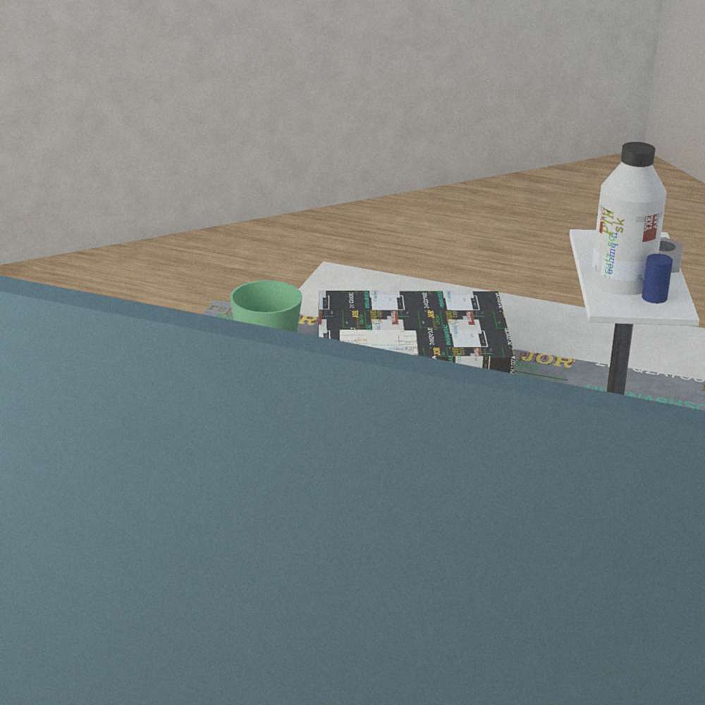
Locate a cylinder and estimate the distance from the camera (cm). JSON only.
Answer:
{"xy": [657, 278], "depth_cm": 131.3}

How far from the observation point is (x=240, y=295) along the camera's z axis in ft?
5.400

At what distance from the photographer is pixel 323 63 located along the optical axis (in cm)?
409.3

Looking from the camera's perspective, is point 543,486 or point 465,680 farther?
point 465,680

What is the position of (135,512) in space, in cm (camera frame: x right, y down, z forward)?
(-14.8, 10.9, 97.3)

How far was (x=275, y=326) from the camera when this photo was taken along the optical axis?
1.601 metres

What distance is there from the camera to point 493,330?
1636 mm

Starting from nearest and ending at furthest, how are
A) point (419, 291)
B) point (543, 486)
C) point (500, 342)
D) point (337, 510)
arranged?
1. point (543, 486)
2. point (337, 510)
3. point (500, 342)
4. point (419, 291)

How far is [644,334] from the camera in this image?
5.765 ft

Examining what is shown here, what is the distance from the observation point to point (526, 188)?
446.6cm

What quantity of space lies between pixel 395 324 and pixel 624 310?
38.8 centimetres

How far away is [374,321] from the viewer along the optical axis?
165.1 centimetres

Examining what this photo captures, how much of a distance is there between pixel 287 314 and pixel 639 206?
0.462 meters

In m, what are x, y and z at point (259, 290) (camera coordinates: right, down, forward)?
(-0.108, -0.073, 1.661)

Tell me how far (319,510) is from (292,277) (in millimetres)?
2996

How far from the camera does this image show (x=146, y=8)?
12.407ft

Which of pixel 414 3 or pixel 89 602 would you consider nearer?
pixel 89 602

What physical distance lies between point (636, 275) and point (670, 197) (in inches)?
126.26
